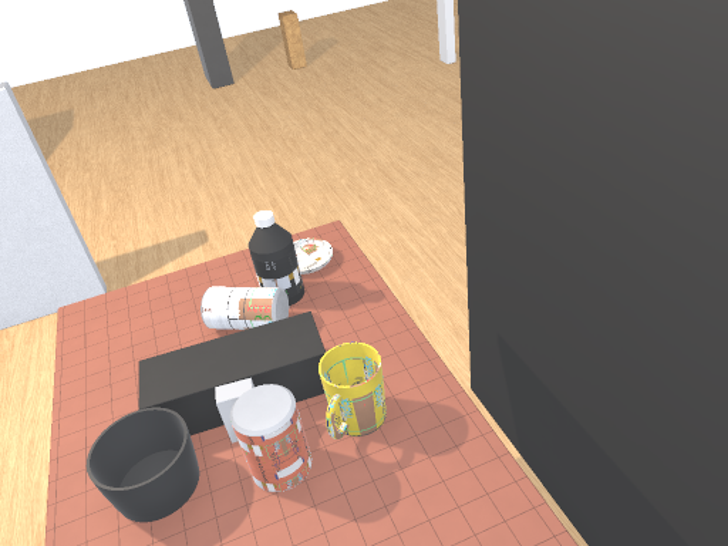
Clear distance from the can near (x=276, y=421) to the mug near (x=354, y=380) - 0.027 metres
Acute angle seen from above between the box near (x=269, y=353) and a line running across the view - 17°
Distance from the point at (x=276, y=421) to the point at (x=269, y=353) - 0.157 metres
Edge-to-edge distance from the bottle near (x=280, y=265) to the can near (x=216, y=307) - 0.008 metres
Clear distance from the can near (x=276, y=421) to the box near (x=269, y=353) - 0.057 metres
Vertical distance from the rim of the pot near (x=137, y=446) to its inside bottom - 0.070 metres
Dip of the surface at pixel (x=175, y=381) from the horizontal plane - 0°
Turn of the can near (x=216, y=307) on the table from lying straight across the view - 11°
